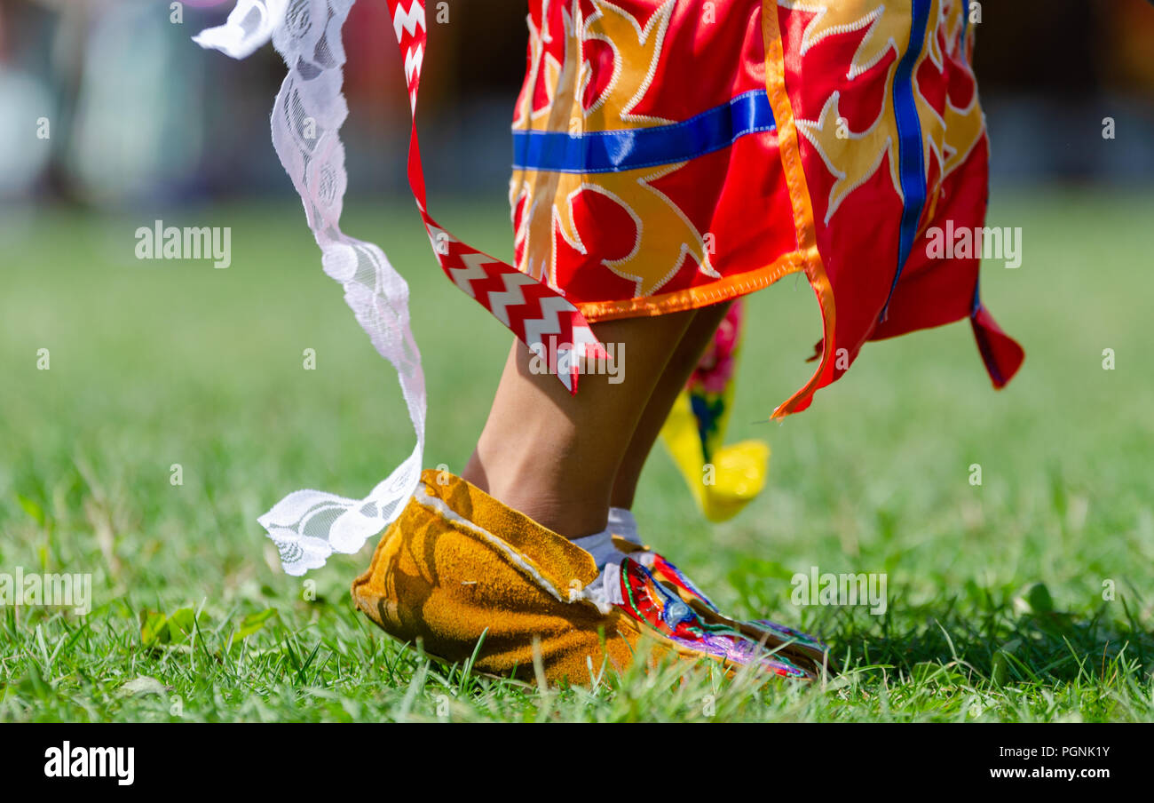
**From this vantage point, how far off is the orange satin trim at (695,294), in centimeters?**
Approx. 92.9 cm

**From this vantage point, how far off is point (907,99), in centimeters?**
Approx. 93.2 cm

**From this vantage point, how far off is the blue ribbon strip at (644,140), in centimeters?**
Approx. 92.1 cm

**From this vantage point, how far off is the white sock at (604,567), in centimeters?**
Approx. 98.1 cm

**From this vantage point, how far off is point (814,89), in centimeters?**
Approx. 90.7 cm

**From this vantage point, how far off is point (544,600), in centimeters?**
Approx. 95.1 cm

